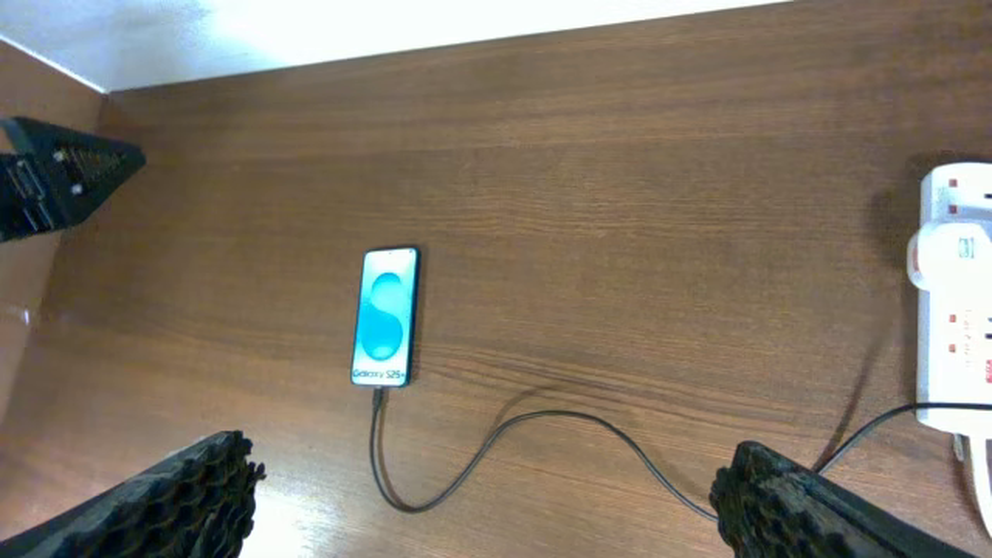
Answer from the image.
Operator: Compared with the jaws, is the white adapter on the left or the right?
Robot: right
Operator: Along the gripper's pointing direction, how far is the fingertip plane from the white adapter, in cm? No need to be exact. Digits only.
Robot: 26
